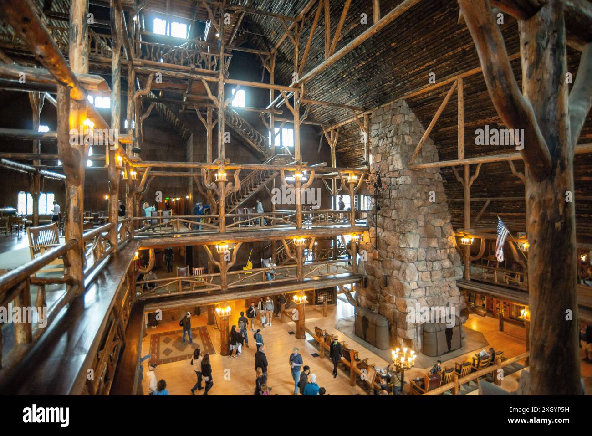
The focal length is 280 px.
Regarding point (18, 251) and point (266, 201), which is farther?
point (266, 201)

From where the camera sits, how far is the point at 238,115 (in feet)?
49.3

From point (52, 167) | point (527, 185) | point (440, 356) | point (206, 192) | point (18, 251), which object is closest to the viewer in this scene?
point (527, 185)

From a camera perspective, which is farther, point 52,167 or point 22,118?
point 22,118

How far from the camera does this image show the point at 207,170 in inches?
550

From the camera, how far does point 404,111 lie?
1153 centimetres

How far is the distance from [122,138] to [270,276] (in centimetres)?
909

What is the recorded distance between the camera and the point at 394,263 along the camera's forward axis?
38.8 ft

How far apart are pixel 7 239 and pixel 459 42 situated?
15.3 m

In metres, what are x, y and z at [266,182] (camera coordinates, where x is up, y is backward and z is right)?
(1.85, -14.83, -1.58)

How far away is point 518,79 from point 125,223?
12602mm

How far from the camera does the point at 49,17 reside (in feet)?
28.3

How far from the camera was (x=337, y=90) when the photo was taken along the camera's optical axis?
44.7 ft

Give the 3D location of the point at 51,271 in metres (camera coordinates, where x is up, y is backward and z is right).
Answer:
(-0.98, -5.13, -4.47)

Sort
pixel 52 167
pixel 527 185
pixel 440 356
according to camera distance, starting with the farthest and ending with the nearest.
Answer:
pixel 440 356 > pixel 52 167 > pixel 527 185

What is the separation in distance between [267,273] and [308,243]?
3685 millimetres

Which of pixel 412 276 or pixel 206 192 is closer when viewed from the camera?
pixel 412 276

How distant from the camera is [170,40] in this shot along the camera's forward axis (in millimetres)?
11055

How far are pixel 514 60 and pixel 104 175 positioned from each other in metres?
18.8

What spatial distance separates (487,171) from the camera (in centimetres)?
1152

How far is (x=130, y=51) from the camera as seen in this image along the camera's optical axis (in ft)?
28.6

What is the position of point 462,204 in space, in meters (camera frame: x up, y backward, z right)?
(0.67, -13.70, 8.15)

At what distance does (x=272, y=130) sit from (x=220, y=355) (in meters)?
10.7
